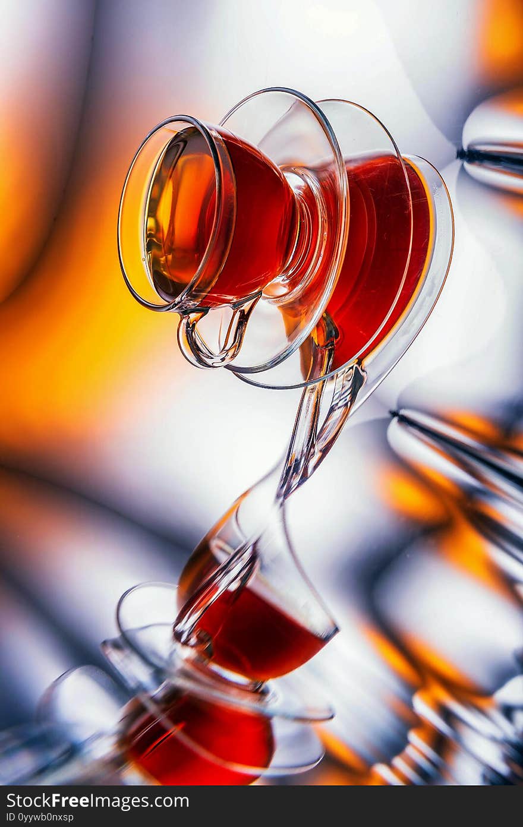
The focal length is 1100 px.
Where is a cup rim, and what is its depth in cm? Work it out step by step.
Pixel: (217, 218)
Endpoints: (173, 309), (201, 120)
Size in the image = √((201 − 173)² + (309 − 120)²) = 191 px
Real size ≈ 7.0 cm
Depth = focal length × real size / size in the image = 1100 × 7.0 / 191 = 40.3 cm
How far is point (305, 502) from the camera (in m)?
0.55
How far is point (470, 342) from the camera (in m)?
0.53
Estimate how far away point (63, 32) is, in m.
0.59
